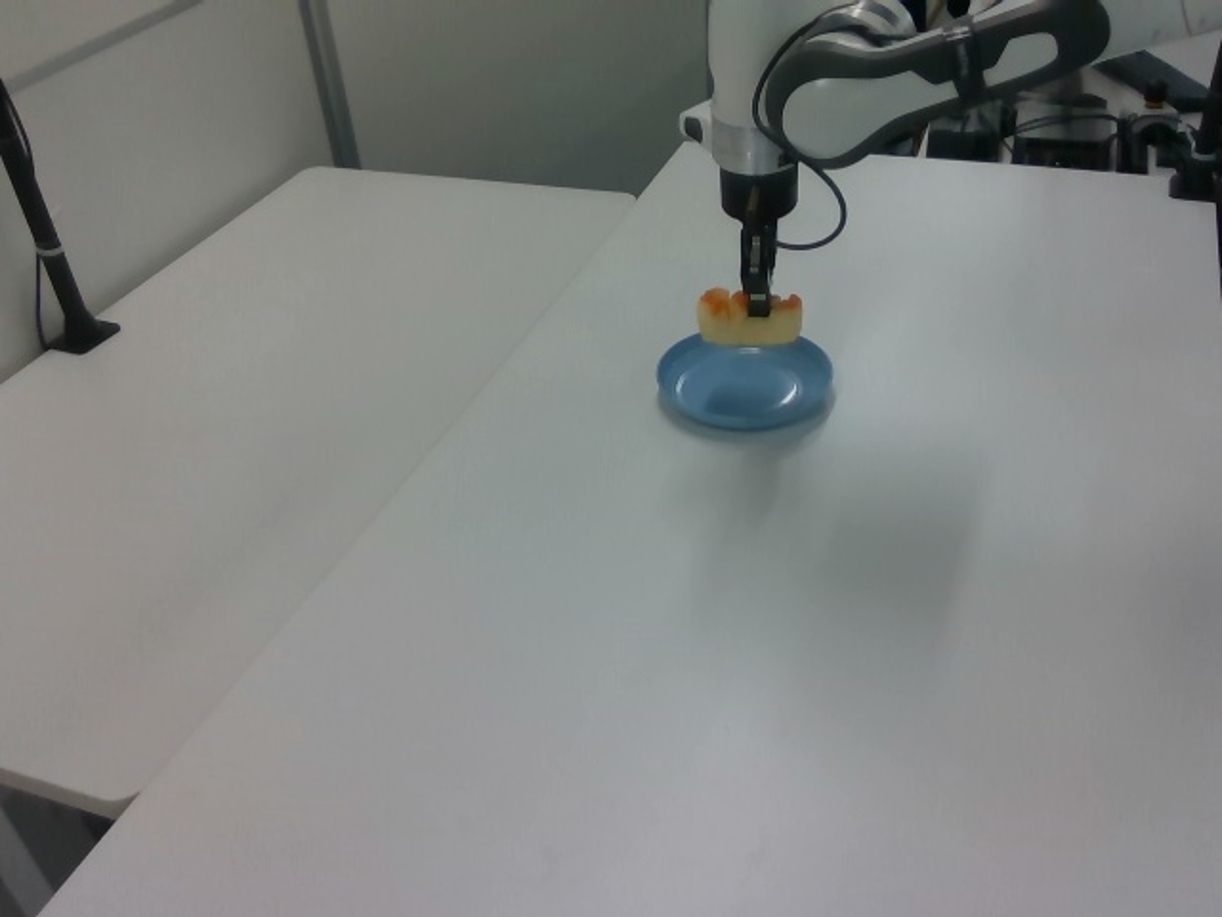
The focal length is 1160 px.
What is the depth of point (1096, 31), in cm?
84.2
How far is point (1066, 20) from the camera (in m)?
0.840
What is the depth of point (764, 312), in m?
1.210
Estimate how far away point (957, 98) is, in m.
0.891
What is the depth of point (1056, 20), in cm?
84.1
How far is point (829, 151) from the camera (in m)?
0.936
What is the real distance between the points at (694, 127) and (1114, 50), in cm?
38.8
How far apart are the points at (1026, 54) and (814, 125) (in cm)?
16.2
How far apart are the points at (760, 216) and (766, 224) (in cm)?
1.0
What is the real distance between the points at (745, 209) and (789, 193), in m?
0.044
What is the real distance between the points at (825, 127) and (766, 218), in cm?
19.5
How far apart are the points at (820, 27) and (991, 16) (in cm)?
15.0
